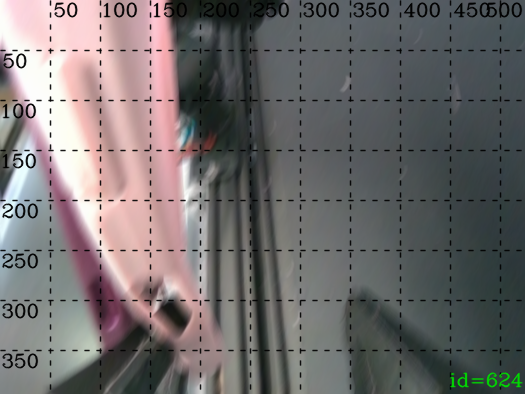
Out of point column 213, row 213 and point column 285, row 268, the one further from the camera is point column 213, row 213.
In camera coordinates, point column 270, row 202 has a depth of 0.39 m.
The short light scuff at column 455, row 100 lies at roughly 0.36 m from the camera.
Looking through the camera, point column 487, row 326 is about 0.26 m away.
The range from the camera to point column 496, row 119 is 0.33 m.
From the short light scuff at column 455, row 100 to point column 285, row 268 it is 0.27 m.
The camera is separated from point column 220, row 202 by 0.42 m.
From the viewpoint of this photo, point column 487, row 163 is 0.32 m away.
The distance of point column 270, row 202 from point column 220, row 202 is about 0.07 m.
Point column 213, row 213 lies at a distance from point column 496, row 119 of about 0.33 m.
